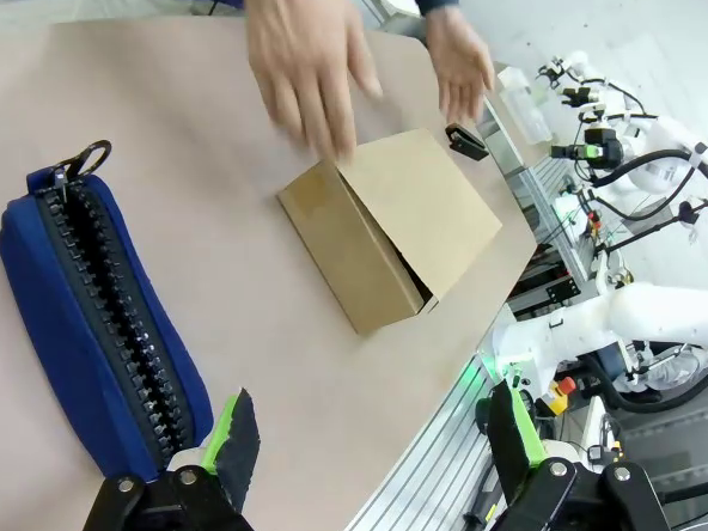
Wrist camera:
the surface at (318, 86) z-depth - 345 millimeters
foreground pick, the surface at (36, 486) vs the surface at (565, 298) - the surface at (36, 486)
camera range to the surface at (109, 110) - 357 millimeters
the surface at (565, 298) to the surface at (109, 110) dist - 1967 millimeters
